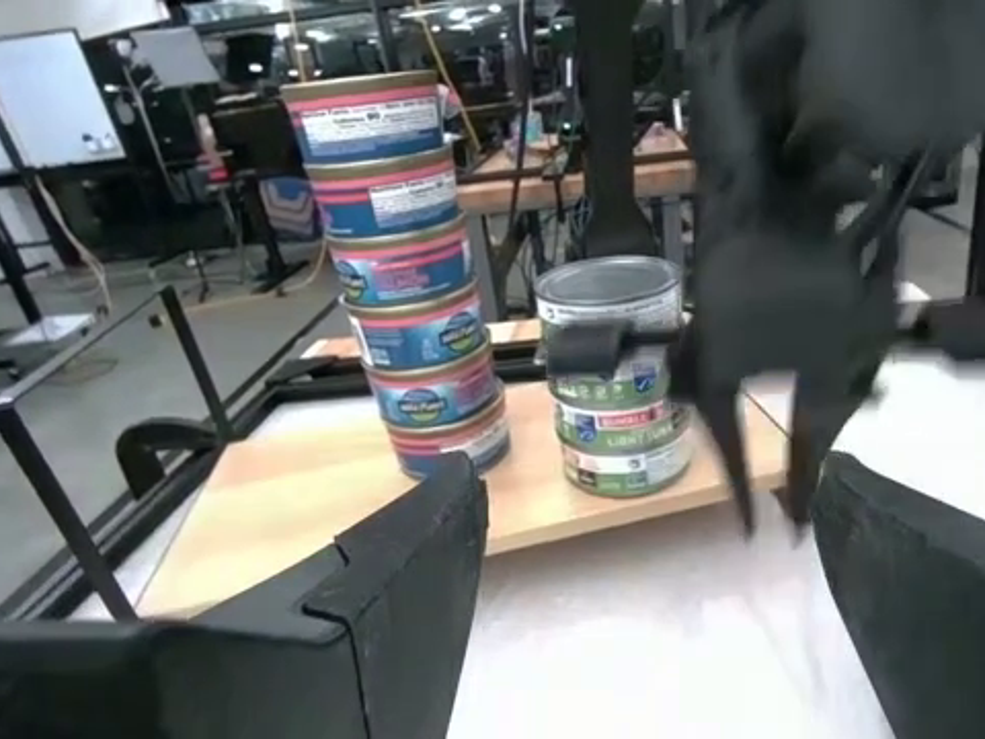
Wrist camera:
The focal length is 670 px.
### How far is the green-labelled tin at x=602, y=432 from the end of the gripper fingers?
It's 0.271m.

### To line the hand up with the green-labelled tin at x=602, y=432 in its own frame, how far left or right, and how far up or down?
Go 0.002m left and 0.105m down.

